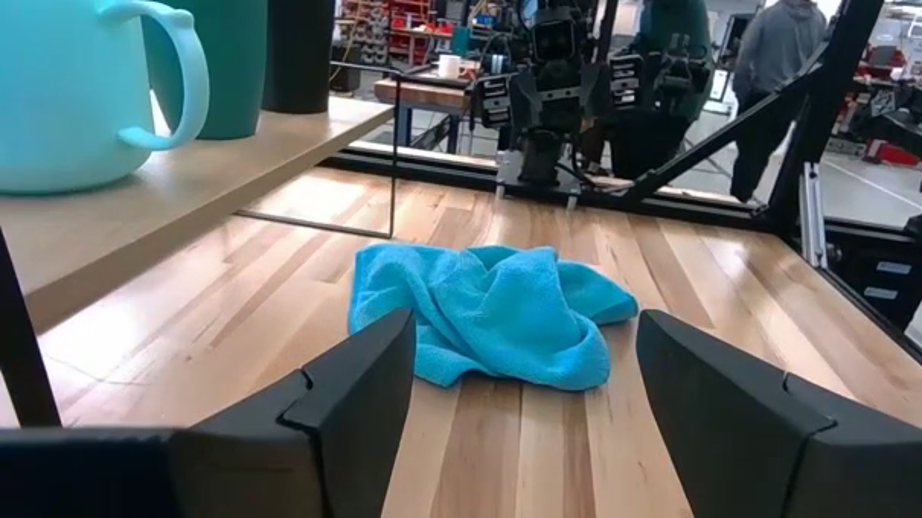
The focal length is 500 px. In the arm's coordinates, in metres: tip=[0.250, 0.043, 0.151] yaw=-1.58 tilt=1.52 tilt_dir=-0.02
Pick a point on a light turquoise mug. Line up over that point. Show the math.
Light turquoise mug: pixel (80, 139)
Where the gripper would land: below the image
Gap right in the image ~ -0.180 m
Gap up in the image ~ 0.106 m
Image right, in the arm's axes = (cos(yaw), sin(yaw)) = (cos(-1.58), sin(-1.58)) = (-0.009, -1.000)
Image up, in the arm's axes = (-sin(yaw), cos(yaw)) = (1.000, -0.009)
Move = gap right * image right + gap up * image up = -0.180 * (-0.009, -1.000) + 0.106 * (1.000, -0.009) = (0.108, 0.179) m
New position = tip + move = (0.250, 0.043) + (0.108, 0.179) = (0.358, 0.222) m
Distance to move = sqrt(0.108**2 + 0.179**2) = 0.209 m
Lined up before moving (within 0.02 m)? 0.209 >= 0.02, so no
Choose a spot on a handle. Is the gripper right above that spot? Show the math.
Handle: pixel (174, 20)
Where the gripper would land: below the image
Gap right in the image ~ -0.140 m
Gap up in the image ~ 0.115 m
Image right, in the arm's axes = (cos(yaw), sin(yaw)) = (cos(-1.58), sin(-1.58)) = (-0.009, -1.000)
Image up, in the arm's axes = (-sin(yaw), cos(yaw)) = (1.000, -0.009)
Move = gap right * image right + gap up * image up = -0.140 * (-0.009, -1.000) + 0.115 * (1.000, -0.009) = (0.116, 0.139) m
New position = tip + move = (0.250, 0.043) + (0.116, 0.139) = (0.366, 0.182) m
Distance to move = sqrt(0.116**2 + 0.139**2) = 0.181 m
Lined up (within 0.02 m)? 0.181 >= 0.02, so no
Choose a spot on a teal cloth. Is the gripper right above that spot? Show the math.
Teal cloth: pixel (509, 305)
Where the gripper would land: below the image
Gap right in the image ~ 0.016 m
Gap up in the image ~ 0.227 m
Image right, in the arm's axes = (cos(yaw), sin(yaw)) = (cos(-1.58), sin(-1.58)) = (-0.009, -1.000)
Image up, in the arm's axes = (-sin(yaw), cos(yaw)) = (1.000, -0.009)
Move = gap right * image right + gap up * image up = 0.016 * (-0.009, -1.000) + 0.227 * (1.000, -0.009) = (0.227, -0.018) m
New position = tip + move = (0.250, 0.043) + (0.227, -0.018) = (0.477, 0.025) m
Distance to move = sqrt(0.227**2 + (-0.018)**2) = 0.228 m
Lined up (within 0.02 m)? 0.228 >= 0.02, so no
